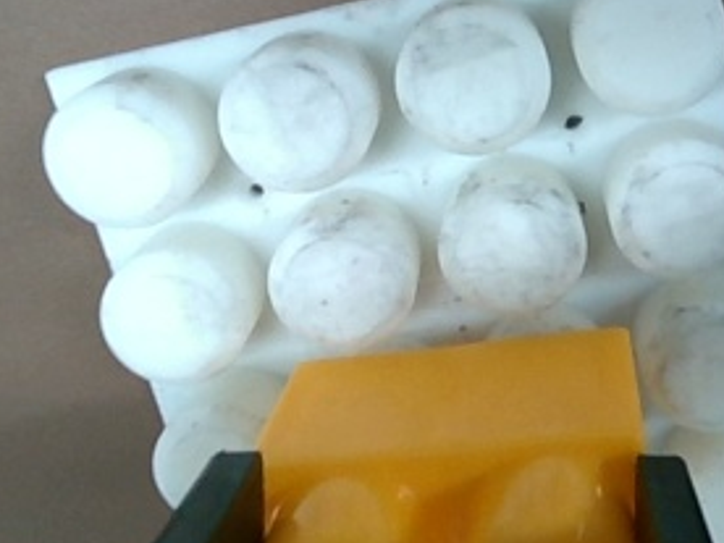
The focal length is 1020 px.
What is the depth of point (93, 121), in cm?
17.4
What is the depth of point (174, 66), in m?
0.188
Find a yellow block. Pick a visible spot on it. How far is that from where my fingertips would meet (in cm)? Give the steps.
Where the fingertips would meet: pixel (448, 506), depth ≈ 16.4 cm
Yellow block: pixel (452, 449), depth ≈ 14.8 cm
Forward = object depth − fingertip depth = 14.8 − 16.4 = -1.6 cm
Right of the fingertips ≈ 0.2 cm
Down from the fingertips ≈ -1.4 cm
Total distance = √(forward² + right² + down²) = √((-1.6)² + 0.2² + (-1.4)²) = 2.1 cm
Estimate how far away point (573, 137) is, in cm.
19.1
